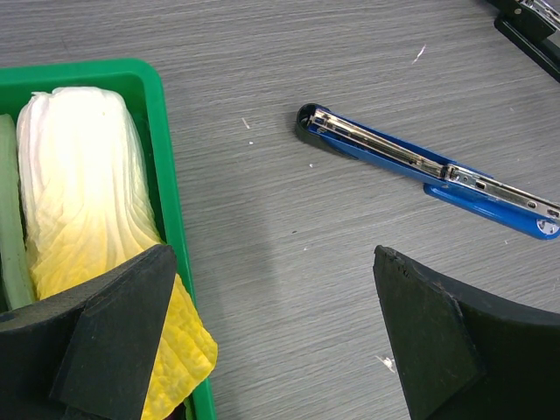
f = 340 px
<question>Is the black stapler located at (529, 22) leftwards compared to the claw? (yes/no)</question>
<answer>No.</answer>
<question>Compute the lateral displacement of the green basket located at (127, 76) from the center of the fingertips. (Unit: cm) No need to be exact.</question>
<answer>left 10</answer>
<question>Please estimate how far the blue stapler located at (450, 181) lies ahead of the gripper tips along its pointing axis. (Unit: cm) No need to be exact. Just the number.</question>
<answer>13</answer>
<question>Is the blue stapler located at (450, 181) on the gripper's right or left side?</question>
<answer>right</answer>
